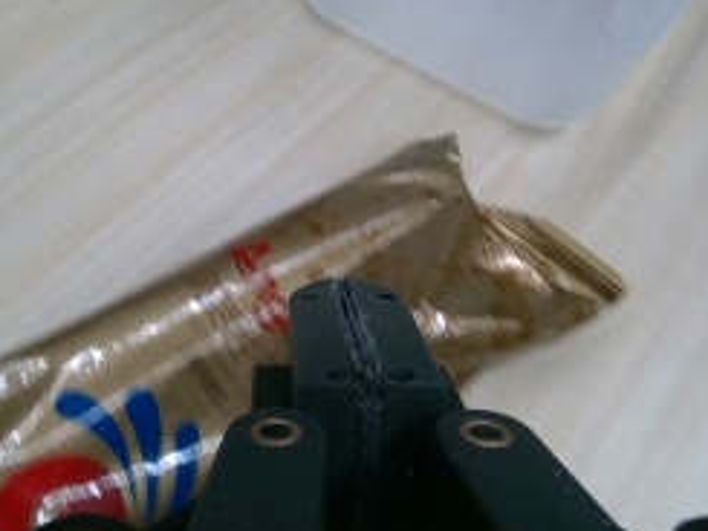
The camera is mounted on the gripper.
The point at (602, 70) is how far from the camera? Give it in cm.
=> About 23.1 cm from the camera.
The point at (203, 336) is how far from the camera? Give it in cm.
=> About 15.6 cm from the camera.
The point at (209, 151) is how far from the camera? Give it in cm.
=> About 23.3 cm from the camera.
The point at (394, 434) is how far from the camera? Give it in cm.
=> About 7.6 cm from the camera.
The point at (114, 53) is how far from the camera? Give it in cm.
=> About 25.3 cm from the camera.
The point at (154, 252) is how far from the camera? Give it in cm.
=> About 20.9 cm from the camera.
